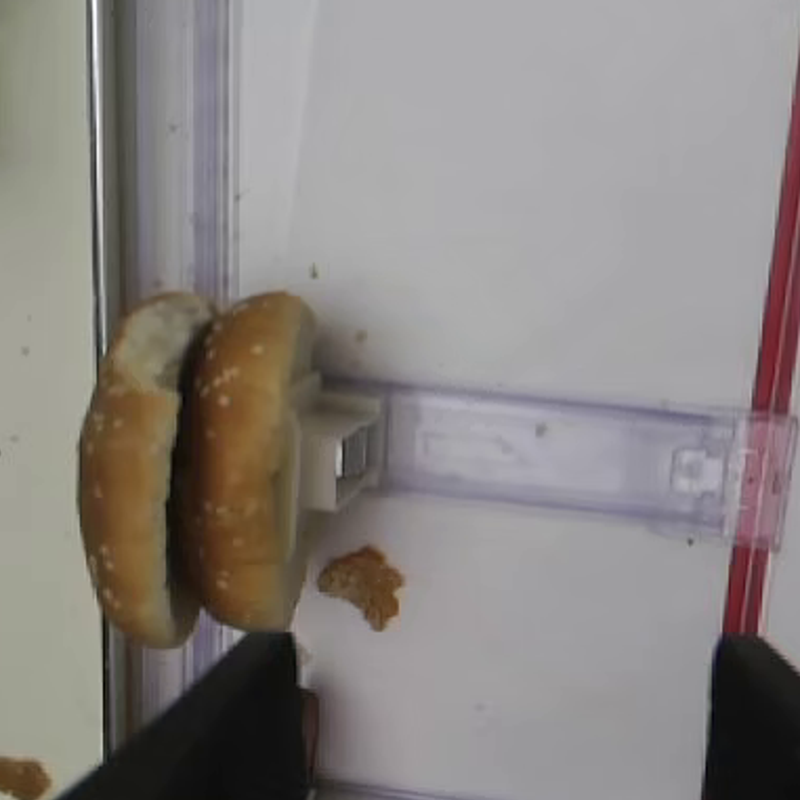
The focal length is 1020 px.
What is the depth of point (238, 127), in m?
0.289
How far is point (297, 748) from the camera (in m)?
0.115
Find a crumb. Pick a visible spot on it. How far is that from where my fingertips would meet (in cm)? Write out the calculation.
Where the fingertips would meet: pixel (506, 716), depth ≈ 11.9 cm
Crumb: pixel (360, 578), depth ≈ 31.2 cm
Forward = object depth − fingertip depth = 31.2 − 11.9 = 19.3 cm
Right of the fingertips ≈ -4.5 cm
Down from the fingertips ≈ 1.2 cm
Straight-line distance = √(forward² + right² + down²) = √(19.3² + (-4.5)² + 1.2²) = 19.9 cm
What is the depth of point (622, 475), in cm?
29.4
